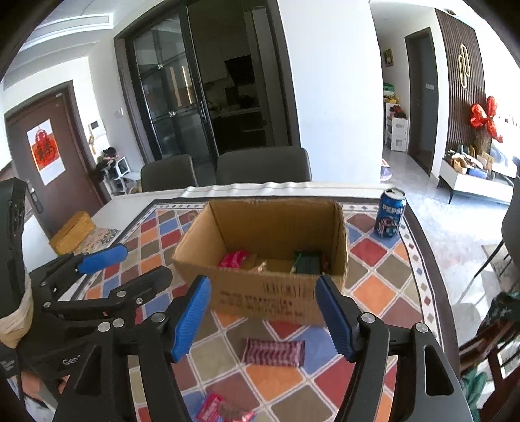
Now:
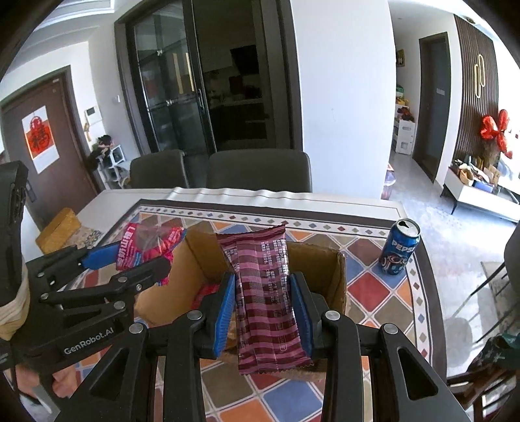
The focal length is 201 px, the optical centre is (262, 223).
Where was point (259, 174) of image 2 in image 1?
[264, 169]
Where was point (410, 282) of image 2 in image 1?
[405, 243]
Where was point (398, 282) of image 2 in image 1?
[394, 243]
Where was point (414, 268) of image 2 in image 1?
[407, 233]
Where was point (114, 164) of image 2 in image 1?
[120, 175]
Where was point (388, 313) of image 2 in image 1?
[387, 267]
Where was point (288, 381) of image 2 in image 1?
[308, 328]
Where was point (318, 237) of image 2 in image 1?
hidden
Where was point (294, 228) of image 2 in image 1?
hidden
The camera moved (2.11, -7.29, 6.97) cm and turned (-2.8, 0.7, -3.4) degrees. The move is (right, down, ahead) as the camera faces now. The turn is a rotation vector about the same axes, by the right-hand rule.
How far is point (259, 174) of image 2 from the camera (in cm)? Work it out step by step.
Same point in image 1: (264, 169)
Lens distortion: small
Corrected for the turn = (264, 169) rotated by (2.8, -0.7, 3.4) degrees = (265, 158)
Parallax in y = 158 - 174 = -16 px
Pixels from centre = 158 - 223 = -65 px
Depth = (focal length * move down - pixels from centre * move ahead) / parallax = (201 * (-7.29) - (-65) * 6.97) / (-16) = (-1465.29 - (-453.05)) / (-16) = -1012.24 / (-16) = 63.3 cm
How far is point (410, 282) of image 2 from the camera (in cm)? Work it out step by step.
Same point in image 1: (405, 243)
Lens distortion: too large to triangulate
Estimated depth ≈ 31.5 cm
